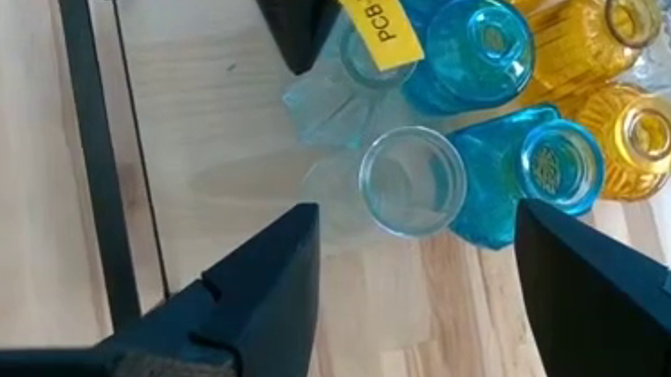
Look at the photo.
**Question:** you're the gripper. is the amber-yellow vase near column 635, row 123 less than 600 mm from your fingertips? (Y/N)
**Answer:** Y

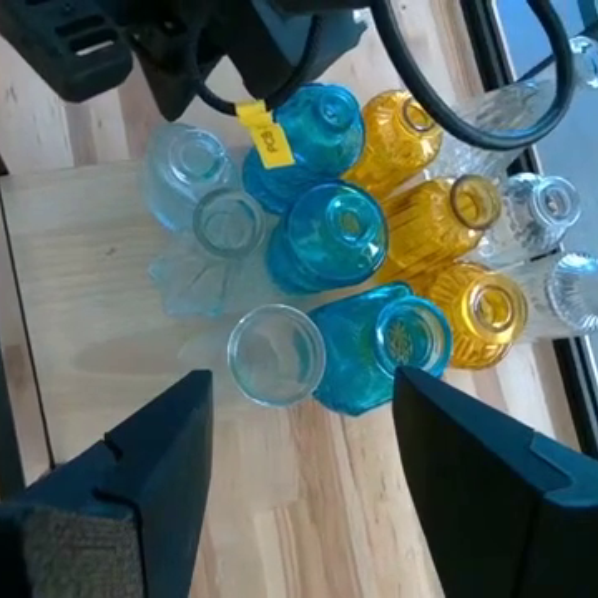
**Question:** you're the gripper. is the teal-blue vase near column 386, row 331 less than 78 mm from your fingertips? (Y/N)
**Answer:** N

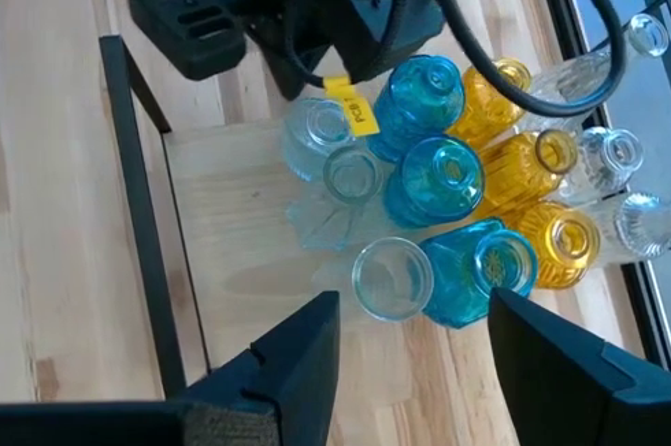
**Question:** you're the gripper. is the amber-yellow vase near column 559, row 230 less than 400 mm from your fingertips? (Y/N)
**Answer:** Y

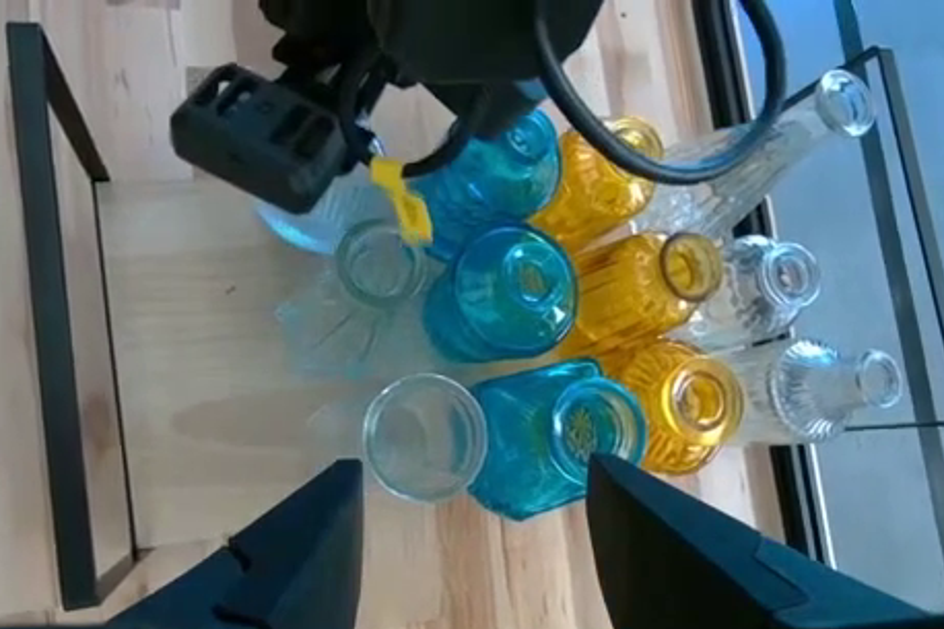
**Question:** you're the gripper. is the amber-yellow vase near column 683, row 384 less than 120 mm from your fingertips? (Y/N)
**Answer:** N

